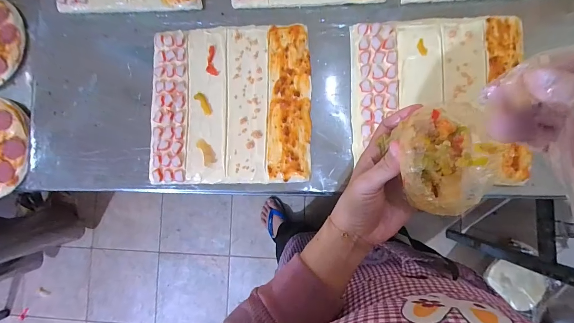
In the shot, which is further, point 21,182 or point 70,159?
point 21,182

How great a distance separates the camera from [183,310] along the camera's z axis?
1325 millimetres

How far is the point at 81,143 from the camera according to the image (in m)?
0.52

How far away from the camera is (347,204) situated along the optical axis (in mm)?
300

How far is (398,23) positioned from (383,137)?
0.26 metres

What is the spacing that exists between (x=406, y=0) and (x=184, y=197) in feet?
3.64

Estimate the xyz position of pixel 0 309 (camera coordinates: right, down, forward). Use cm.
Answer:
(-129.6, 67.0, 140.2)

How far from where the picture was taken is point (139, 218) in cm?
131.7

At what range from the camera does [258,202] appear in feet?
4.21

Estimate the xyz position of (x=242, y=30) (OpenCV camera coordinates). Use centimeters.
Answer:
(-7.3, -21.3, 50.2)

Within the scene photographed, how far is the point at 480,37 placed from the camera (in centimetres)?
46.1

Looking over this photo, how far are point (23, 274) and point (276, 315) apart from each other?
5.115 ft

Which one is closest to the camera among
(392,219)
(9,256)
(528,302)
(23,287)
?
(392,219)

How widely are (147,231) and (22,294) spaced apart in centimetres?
66.7

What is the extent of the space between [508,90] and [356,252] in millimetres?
194

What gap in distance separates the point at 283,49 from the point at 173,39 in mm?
179

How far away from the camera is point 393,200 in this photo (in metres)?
0.31

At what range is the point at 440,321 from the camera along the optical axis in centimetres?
18.1

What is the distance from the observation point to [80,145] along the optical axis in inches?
20.48

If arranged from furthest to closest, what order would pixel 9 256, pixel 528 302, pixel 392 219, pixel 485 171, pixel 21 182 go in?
pixel 9 256
pixel 528 302
pixel 21 182
pixel 392 219
pixel 485 171

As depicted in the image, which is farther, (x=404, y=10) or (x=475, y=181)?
(x=404, y=10)

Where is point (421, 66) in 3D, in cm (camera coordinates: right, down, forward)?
(20.3, -14.3, 46.7)

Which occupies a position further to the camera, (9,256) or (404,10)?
(9,256)
